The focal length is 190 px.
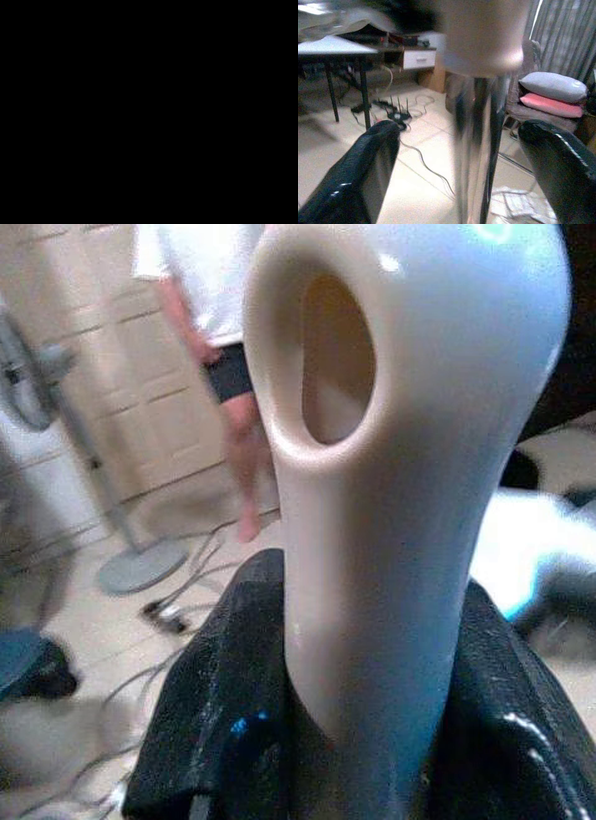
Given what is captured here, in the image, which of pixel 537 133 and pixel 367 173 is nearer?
pixel 367 173

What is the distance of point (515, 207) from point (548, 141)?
1.039 meters

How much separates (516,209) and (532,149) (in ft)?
3.351

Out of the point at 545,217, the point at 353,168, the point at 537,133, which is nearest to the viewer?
the point at 353,168

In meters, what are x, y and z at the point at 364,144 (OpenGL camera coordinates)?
(-0.031, -0.013, -0.072)

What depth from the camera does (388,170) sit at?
3.41 inches

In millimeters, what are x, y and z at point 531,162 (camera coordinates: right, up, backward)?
(41, -25, -92)

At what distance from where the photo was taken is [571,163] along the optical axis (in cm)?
6.6

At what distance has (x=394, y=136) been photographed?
0.299ft

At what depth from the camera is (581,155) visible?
0.214ft

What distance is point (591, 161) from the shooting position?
6.3cm

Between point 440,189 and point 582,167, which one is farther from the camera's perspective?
point 440,189

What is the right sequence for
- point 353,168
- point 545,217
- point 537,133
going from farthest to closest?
point 545,217, point 537,133, point 353,168

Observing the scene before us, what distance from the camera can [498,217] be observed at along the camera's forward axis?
0.976m

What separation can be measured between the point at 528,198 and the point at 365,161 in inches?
44.83

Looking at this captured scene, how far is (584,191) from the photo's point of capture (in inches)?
2.43

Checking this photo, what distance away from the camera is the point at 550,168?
0.252ft

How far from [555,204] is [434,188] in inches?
43.32

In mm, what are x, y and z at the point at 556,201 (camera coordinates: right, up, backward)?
(44, -36, -76)

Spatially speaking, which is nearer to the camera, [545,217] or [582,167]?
[582,167]

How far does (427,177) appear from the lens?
3.769 feet
